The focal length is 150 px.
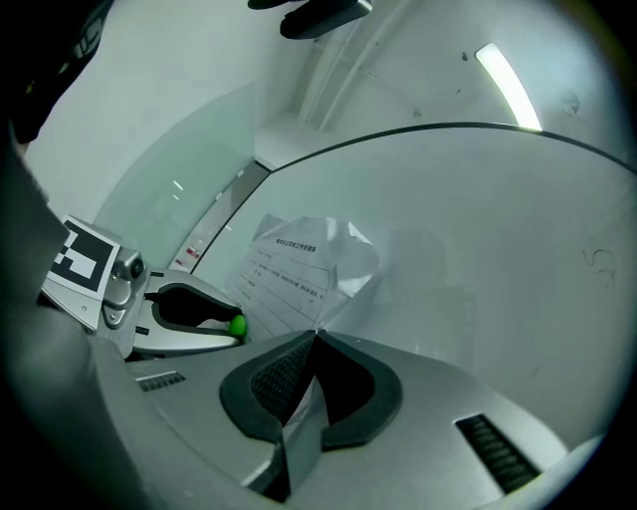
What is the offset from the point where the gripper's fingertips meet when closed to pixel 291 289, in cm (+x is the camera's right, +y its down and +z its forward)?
(-2.1, -1.7, 4.0)

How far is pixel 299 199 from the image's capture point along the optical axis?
0.26m

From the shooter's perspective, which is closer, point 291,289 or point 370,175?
point 291,289

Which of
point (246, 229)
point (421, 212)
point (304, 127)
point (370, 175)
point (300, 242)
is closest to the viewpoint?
point (421, 212)

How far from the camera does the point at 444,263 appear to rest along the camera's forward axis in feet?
0.29

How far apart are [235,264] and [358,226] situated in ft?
0.71

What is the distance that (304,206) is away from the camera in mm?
236

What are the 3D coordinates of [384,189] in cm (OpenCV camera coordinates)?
(7.8, -7.6, 16.3)

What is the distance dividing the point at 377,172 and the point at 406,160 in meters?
0.05

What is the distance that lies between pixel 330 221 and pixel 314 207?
2.86 inches

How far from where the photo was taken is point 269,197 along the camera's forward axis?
0.37m

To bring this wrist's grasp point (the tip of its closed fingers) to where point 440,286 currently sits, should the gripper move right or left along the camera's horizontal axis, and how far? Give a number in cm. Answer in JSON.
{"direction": "right", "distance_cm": 8.7}

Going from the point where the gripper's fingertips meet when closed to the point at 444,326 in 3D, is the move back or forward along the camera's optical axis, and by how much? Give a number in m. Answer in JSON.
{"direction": "back", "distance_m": 0.038}

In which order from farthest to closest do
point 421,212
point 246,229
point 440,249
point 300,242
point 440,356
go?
point 246,229
point 300,242
point 421,212
point 440,249
point 440,356

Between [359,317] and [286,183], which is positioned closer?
[359,317]

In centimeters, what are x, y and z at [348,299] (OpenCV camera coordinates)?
(2.5, 3.8, 12.0)

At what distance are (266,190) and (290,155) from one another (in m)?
1.65

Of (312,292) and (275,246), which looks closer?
(312,292)

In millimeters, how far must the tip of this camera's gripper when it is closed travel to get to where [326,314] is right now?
20

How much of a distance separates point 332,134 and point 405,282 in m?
2.83

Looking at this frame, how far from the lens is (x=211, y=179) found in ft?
3.59

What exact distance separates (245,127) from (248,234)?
1459 millimetres

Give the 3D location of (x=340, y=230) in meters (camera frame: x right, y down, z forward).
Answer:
(0.022, -0.023, 0.148)

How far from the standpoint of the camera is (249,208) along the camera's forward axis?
0.41 m

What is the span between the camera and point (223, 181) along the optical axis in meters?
1.25

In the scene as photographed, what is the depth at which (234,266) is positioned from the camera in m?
0.24

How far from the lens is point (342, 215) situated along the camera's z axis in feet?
0.57
